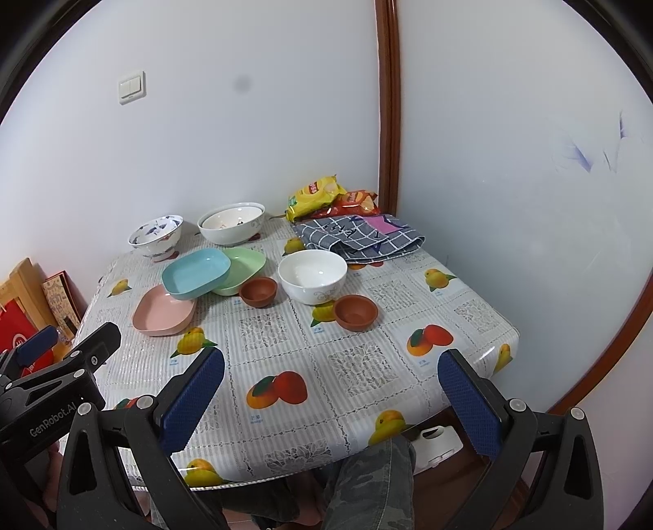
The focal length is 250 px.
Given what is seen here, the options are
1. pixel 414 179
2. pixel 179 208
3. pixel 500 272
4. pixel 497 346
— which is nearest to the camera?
pixel 497 346

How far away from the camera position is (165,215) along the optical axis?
0.655 metres

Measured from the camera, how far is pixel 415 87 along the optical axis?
1.903 feet

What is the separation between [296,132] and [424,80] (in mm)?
433

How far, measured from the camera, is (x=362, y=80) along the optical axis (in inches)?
25.24

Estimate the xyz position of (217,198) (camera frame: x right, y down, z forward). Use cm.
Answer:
(-35.8, -24.9, 70.2)

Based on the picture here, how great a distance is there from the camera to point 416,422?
293mm

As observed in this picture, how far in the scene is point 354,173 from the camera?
2.719 ft

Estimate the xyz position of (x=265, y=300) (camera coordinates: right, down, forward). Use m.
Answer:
(-0.115, 0.039, 0.428)

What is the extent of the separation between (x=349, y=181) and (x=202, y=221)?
1.660 ft

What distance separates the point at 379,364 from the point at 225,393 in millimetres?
224

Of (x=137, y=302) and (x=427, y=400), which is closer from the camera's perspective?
(x=427, y=400)

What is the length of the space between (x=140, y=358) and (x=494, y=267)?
2.585 feet

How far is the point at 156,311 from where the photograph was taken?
425 millimetres

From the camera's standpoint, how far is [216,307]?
1.464 feet

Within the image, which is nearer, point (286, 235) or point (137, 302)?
point (137, 302)

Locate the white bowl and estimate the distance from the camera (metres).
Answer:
(312, 275), 0.488 metres

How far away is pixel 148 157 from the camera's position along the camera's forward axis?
53.9cm
